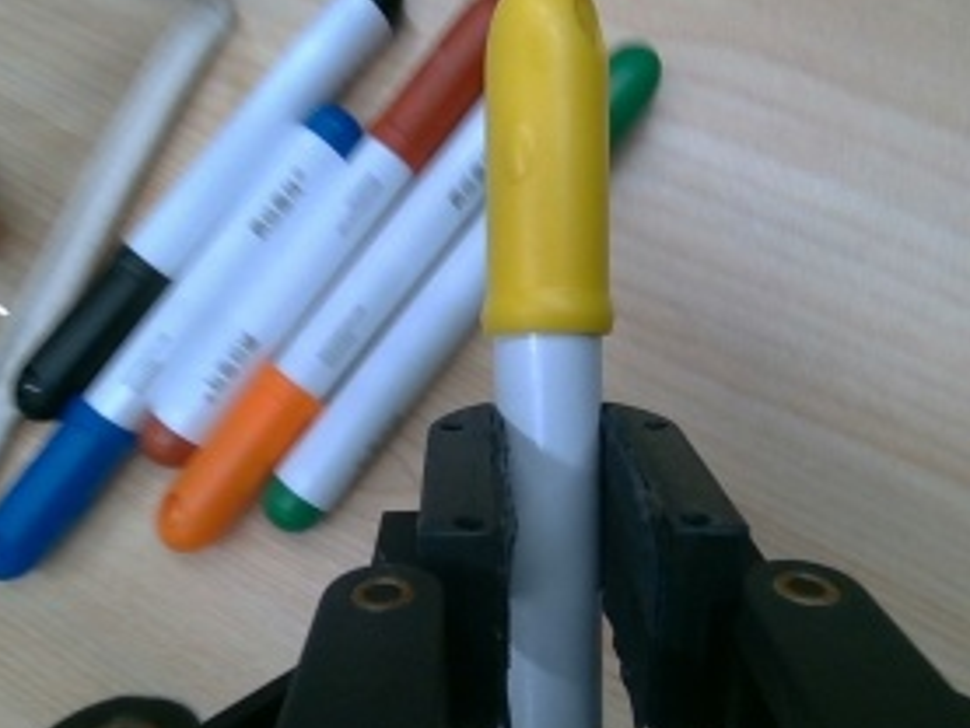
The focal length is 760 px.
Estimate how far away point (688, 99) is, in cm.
18.1
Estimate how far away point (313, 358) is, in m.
0.17
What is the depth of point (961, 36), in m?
0.18
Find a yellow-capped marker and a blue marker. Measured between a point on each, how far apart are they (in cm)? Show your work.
Yellow-capped marker: pixel (548, 54), depth ≈ 9.9 cm
Blue marker: pixel (43, 509), depth ≈ 17.4 cm
Gap across the image ≈ 12.9 cm
Depth gap = 17.4 − 9.9 = 7.5 cm
Total distance = √(gap across the image² + depth gap²) = √(12.9² + 7.5²) = 14.9 cm
